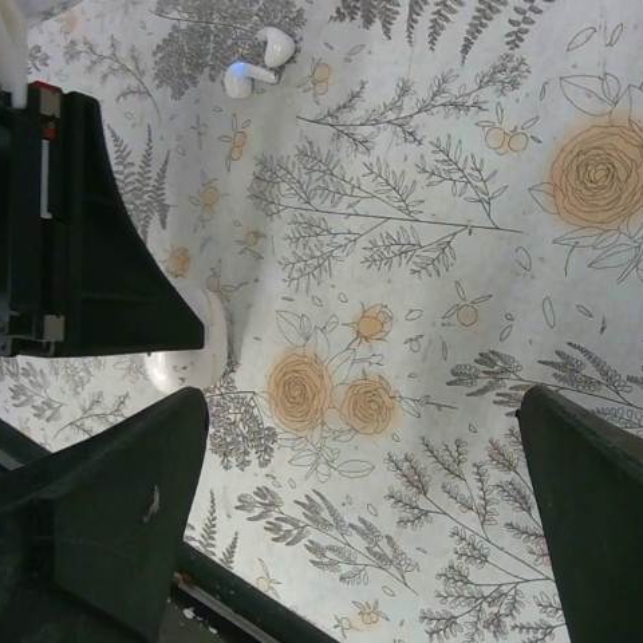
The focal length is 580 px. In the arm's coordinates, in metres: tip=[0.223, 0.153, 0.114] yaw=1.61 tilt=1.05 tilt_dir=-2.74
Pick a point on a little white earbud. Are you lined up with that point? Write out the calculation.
Little white earbud: at (244, 73)
Where the gripper would land, going straight down: (503, 388)
Gap right in the image ≈ -0.134 m
Gap up in the image ≈ 0.167 m
Image right, in the arm's axes = (cos(yaw), sin(yaw)) = (cos(1.61), sin(1.61)) = (-0.039, 0.999)
Image up, in the arm's axes = (-sin(yaw), cos(yaw)) = (-0.999, -0.039)
Move = gap right × image right + gap up × image up = -0.134 × (-0.039, 0.999) + 0.167 × (-0.999, -0.039) = (-0.162, -0.140) m
New position = tip + move = (0.223, 0.153) + (-0.162, -0.140) = (0.061, 0.013) m
Distance to move = √((-0.162)² + (-0.140)²) = 0.214 m
Lined up (within 0.02 m)? 0.214 ≥ 0.02, so no
